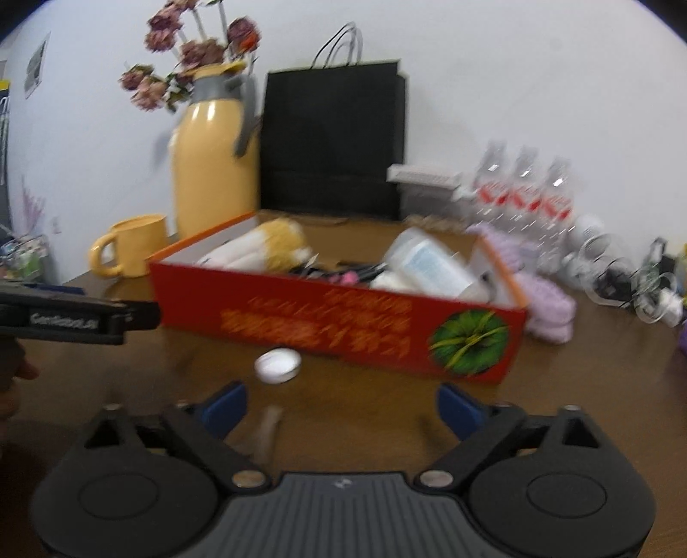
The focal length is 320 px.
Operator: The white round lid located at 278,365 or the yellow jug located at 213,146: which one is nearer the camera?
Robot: white round lid
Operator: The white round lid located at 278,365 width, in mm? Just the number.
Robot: 36
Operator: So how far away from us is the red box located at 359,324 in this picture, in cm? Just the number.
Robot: 23.4
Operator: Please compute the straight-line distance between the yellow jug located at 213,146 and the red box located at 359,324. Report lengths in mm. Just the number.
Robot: 346
